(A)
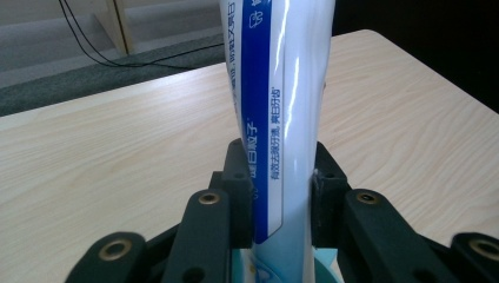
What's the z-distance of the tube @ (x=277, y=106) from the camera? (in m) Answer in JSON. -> {"estimate_m": 0.077}
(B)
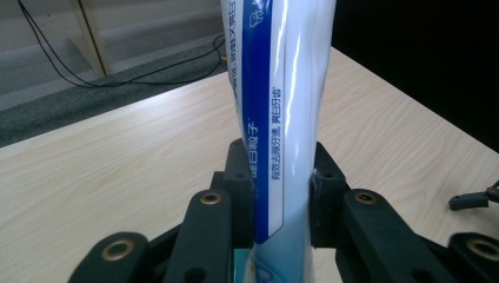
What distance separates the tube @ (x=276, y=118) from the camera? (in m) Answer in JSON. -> {"estimate_m": 0.077}
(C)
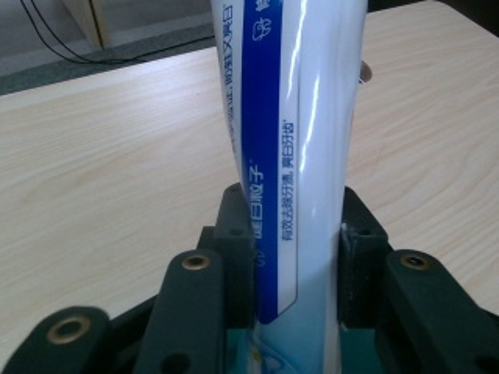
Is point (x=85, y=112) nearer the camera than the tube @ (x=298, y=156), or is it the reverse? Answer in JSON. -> {"estimate": "tube @ (x=298, y=156)"}
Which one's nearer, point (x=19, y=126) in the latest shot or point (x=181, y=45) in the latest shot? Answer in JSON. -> {"estimate": "point (x=19, y=126) in the latest shot"}
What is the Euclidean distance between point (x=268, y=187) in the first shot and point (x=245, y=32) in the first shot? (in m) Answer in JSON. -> {"estimate_m": 0.047}
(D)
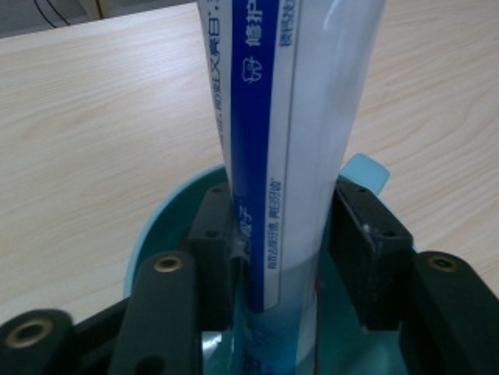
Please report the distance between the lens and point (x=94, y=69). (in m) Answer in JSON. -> {"estimate_m": 0.272}
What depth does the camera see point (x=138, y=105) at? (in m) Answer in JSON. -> {"estimate_m": 0.257}
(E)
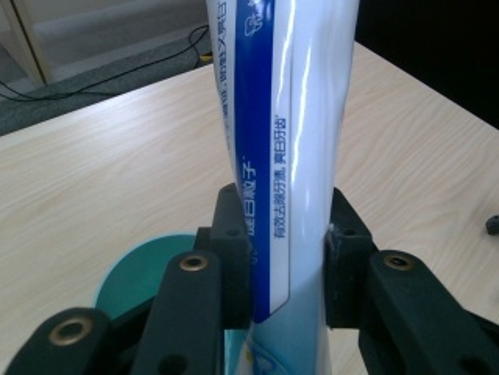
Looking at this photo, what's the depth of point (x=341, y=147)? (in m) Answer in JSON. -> {"estimate_m": 0.412}
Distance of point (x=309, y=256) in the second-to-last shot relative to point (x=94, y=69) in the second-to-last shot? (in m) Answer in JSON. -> {"estimate_m": 0.260}
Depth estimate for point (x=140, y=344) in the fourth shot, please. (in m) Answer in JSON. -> {"estimate_m": 0.052}
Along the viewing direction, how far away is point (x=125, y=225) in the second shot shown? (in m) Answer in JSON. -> {"estimate_m": 0.272}
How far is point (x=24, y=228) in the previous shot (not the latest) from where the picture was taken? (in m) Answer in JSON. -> {"estimate_m": 0.196}
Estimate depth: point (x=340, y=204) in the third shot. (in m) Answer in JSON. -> {"estimate_m": 0.084}
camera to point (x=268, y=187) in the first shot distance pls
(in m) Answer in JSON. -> {"estimate_m": 0.080}
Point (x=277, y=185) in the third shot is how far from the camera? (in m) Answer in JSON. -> {"estimate_m": 0.078}
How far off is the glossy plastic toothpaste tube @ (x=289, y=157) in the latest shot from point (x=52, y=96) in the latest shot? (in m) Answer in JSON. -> {"estimate_m": 1.520}
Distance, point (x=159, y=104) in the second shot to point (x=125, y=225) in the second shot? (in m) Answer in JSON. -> {"estimate_m": 0.191}
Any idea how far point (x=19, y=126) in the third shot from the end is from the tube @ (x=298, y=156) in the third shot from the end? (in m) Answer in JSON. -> {"estimate_m": 0.270}
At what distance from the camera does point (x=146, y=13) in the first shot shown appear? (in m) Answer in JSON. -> {"estimate_m": 1.577}
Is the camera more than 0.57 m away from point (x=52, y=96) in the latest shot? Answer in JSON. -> {"estimate": true}
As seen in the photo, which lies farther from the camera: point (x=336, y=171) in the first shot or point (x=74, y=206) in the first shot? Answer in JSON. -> {"estimate": "point (x=74, y=206) in the first shot"}
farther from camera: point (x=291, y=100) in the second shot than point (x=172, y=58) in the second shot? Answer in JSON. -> {"estimate": false}
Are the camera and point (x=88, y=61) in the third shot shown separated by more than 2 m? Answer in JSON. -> {"estimate": false}
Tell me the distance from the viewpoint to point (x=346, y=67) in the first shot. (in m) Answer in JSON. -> {"estimate_m": 0.421}
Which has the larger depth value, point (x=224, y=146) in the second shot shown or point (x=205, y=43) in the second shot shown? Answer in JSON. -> {"estimate": "point (x=205, y=43) in the second shot shown"}
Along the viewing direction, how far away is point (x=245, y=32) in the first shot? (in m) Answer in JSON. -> {"estimate_m": 0.074}
